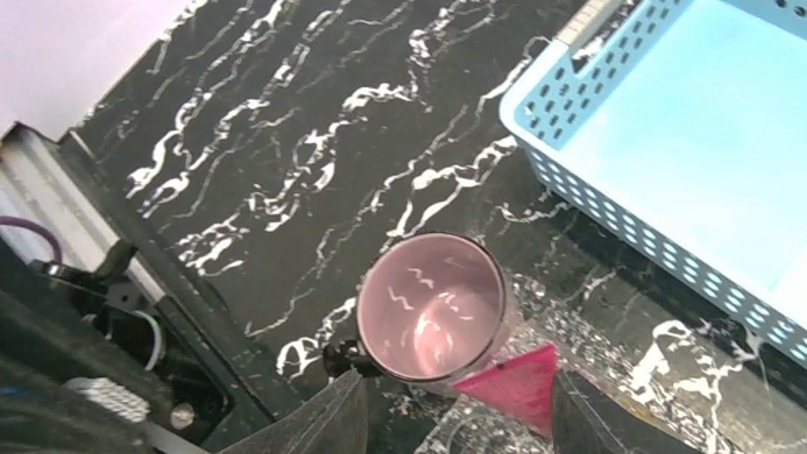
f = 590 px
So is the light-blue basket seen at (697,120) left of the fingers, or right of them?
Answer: It's right for the light-blue basket seen at (697,120).
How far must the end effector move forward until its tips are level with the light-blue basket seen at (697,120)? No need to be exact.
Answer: The light-blue basket seen at (697,120) is 11 inches ahead.
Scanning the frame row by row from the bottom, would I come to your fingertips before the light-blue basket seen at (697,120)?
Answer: Yes.
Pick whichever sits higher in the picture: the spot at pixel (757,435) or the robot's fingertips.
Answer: In the picture, the robot's fingertips appear higher than the spot at pixel (757,435).
